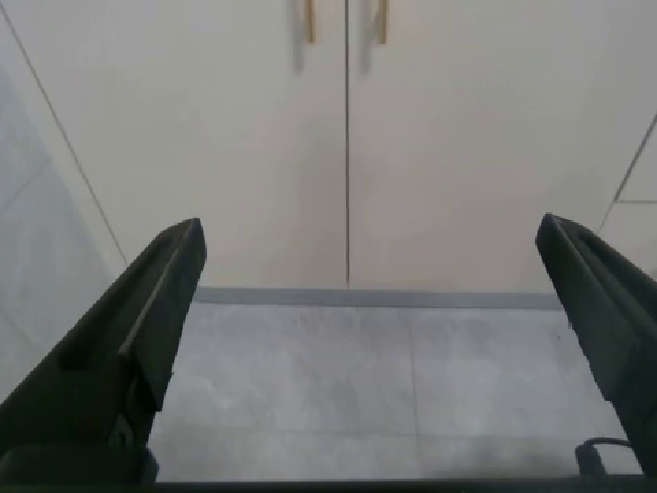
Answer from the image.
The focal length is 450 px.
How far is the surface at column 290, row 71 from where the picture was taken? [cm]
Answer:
about 53.9 cm
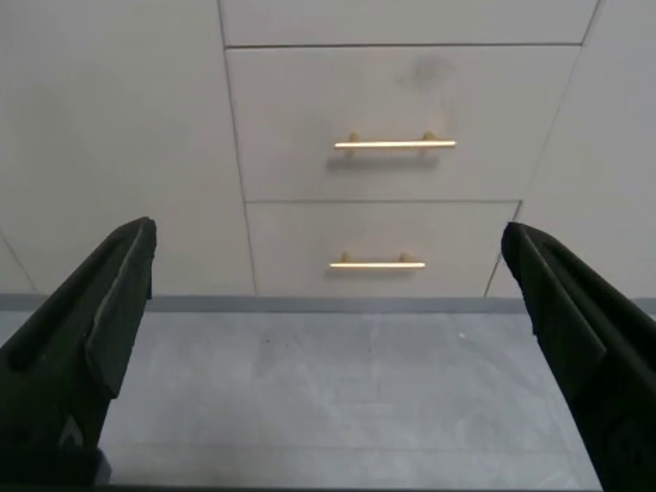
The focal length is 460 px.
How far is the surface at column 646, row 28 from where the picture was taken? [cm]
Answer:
about 53.4 cm
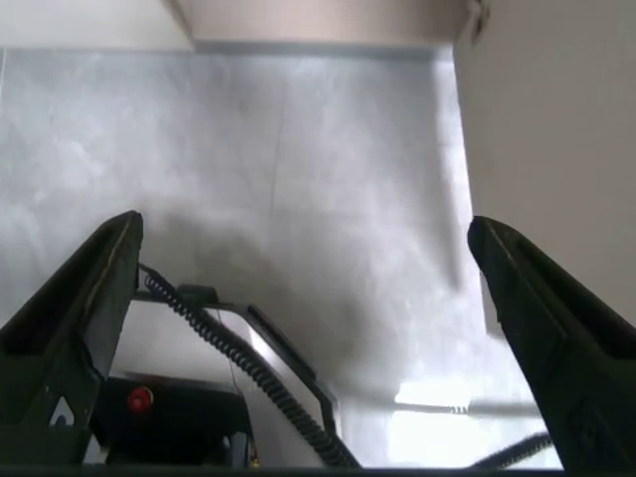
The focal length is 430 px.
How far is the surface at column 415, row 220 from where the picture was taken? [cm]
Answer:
about 73.2 cm
